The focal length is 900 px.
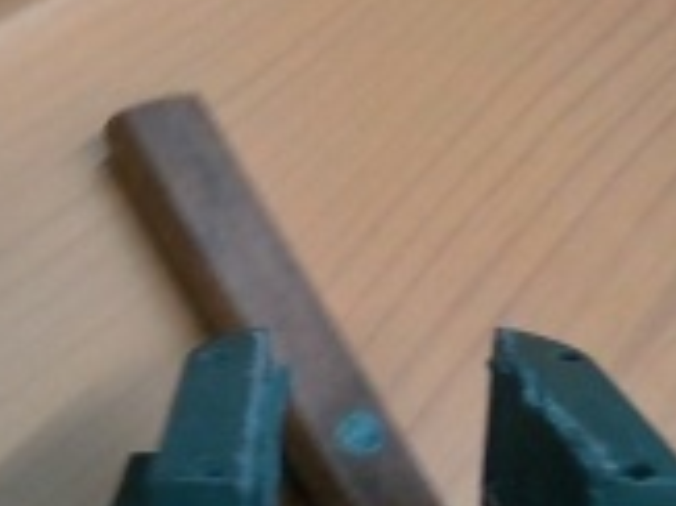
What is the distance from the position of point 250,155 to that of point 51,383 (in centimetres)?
5.5

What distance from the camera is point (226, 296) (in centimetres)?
12.9

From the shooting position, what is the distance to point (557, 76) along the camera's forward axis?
0.200 meters

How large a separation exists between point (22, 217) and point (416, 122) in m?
0.077

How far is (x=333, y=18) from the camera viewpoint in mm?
183

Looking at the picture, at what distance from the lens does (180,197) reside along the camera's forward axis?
0.135m

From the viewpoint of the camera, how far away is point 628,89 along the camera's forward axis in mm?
208

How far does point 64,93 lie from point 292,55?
0.045 metres

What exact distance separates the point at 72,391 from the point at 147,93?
58 millimetres

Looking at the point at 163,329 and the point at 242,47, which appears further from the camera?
the point at 242,47

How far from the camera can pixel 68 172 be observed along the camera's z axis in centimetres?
13.9

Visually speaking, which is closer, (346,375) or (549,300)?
(346,375)

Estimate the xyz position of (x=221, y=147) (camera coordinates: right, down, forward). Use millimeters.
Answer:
(-18, -16, 143)

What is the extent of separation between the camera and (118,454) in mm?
116

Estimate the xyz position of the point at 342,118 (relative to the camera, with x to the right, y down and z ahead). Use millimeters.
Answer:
(1, -24, 169)

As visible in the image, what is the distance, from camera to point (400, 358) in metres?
0.142

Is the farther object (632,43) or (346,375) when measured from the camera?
(632,43)
